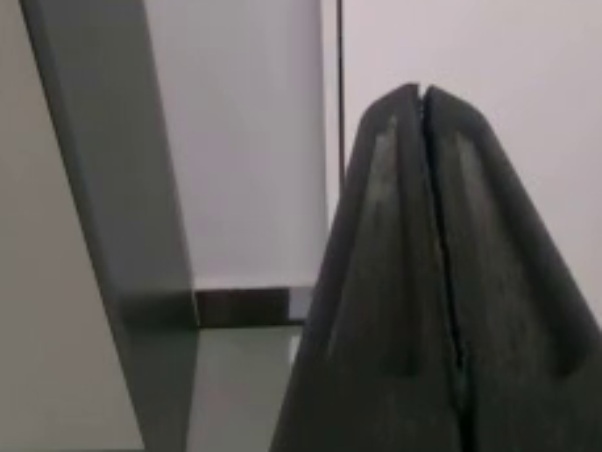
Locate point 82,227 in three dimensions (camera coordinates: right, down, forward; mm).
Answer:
(-157, 0, 641)

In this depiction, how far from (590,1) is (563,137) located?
0.108m

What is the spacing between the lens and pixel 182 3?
2.657ft

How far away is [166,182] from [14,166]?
0.322 metres

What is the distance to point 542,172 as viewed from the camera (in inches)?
23.86

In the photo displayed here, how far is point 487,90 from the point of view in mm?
555

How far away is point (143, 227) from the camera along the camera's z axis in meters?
0.800

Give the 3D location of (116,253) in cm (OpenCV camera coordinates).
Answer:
(-14.6, 2.1, 70.8)

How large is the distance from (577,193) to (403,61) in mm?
179

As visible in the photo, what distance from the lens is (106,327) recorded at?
0.721 metres

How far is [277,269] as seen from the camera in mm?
1063

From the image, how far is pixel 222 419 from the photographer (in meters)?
1.033

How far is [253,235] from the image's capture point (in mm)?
1022

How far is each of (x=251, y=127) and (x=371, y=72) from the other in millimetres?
381

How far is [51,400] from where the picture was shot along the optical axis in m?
0.795

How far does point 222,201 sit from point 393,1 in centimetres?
50.8

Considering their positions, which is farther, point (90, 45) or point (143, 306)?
point (143, 306)

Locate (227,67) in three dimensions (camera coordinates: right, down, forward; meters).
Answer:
(-0.073, -0.158, 0.859)

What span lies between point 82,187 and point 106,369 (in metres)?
0.209
